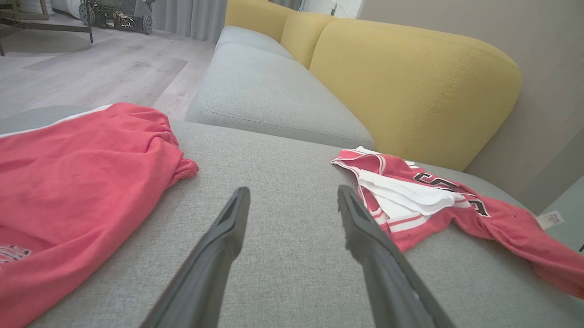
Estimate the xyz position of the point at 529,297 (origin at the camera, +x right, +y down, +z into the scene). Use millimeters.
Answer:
(297, 156, 259)

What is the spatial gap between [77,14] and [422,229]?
3.482 m

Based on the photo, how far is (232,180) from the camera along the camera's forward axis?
275 mm

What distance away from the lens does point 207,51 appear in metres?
2.603

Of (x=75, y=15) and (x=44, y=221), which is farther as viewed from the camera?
(x=75, y=15)

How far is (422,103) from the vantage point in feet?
2.026

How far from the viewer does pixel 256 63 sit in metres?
0.968

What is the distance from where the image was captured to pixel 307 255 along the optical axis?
21.7 centimetres

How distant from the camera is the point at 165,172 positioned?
21.1 centimetres

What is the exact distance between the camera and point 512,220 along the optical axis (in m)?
0.311

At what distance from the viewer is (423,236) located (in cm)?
27.5

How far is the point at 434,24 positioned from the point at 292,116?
2.957 ft

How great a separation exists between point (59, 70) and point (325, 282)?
183.0cm

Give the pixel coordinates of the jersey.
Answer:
[433,200]

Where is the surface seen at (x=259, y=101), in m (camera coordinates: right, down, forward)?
(-0.090, -0.200, 0.616)

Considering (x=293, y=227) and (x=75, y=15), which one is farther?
(x=75, y=15)

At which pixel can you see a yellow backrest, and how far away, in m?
(401,82), 0.693 m

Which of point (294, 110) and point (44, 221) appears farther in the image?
point (294, 110)

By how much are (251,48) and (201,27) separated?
2.390 meters
